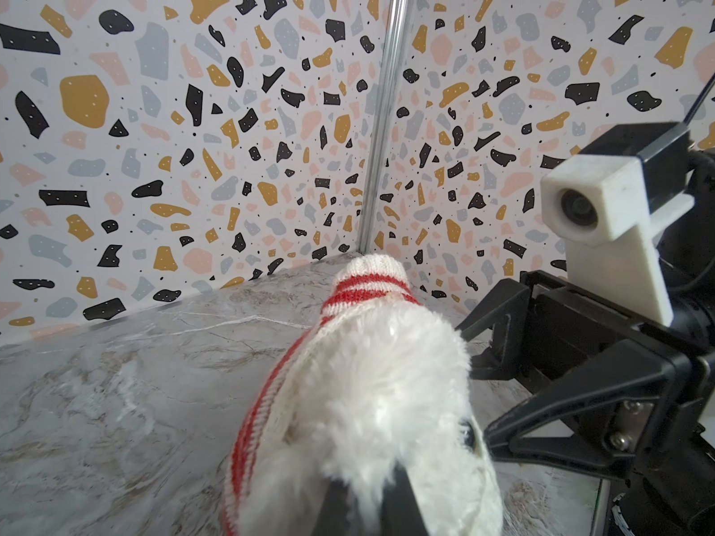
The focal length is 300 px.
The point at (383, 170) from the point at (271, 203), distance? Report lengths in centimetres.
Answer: 36.2 centimetres
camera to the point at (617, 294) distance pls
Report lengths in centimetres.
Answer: 15.4 centimetres
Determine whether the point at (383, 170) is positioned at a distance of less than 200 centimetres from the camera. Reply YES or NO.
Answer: YES
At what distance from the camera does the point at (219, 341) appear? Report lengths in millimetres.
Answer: 538 millimetres
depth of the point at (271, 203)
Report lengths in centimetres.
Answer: 72.5 centimetres
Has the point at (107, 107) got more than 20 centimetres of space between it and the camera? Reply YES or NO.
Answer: YES
